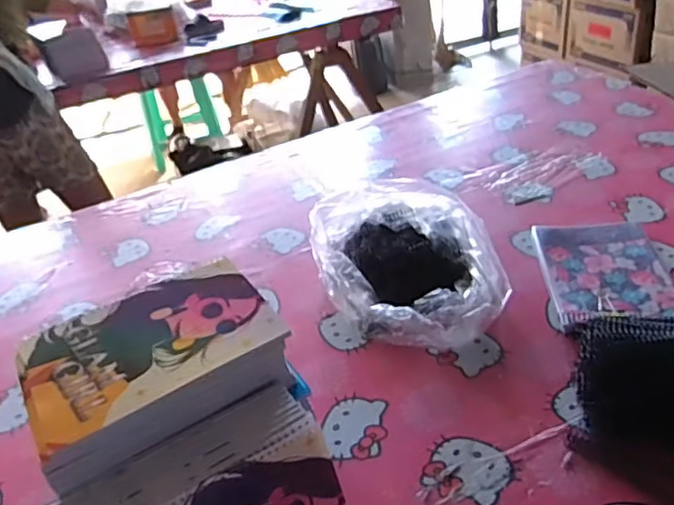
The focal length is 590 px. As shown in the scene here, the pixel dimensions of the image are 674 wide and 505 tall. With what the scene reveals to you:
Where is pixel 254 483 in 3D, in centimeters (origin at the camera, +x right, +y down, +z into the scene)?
(-6.5, 18.2, 46.5)

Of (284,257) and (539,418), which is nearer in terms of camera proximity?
(539,418)

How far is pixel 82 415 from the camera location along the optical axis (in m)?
0.46

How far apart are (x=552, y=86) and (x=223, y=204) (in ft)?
2.64

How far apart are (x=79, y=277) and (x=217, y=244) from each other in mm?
219

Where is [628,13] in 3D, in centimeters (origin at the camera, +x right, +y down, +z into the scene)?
(117.2, -96.2, 234.9)

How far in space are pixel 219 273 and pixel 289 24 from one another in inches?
68.59

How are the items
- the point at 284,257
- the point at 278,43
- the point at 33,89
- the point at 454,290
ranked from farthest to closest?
1. the point at 278,43
2. the point at 33,89
3. the point at 284,257
4. the point at 454,290

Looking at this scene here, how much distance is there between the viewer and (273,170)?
1.21 meters

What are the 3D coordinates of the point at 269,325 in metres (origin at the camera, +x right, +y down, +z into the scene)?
(-0.058, 0.063, 0.514)

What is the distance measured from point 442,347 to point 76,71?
1666mm

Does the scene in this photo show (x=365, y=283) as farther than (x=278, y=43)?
No

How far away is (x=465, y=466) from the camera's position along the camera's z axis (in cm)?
57.6

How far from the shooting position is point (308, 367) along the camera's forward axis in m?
0.72

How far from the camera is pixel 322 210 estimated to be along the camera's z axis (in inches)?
34.94

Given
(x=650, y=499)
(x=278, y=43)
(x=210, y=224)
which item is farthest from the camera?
(x=278, y=43)

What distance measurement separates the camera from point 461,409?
0.63 meters

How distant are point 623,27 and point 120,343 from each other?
8.296 ft

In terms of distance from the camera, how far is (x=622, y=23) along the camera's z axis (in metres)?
2.40

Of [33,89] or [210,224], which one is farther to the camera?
[33,89]

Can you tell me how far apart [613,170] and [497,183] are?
205 mm

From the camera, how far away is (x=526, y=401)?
2.062ft

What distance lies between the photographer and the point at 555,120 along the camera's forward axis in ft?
3.95
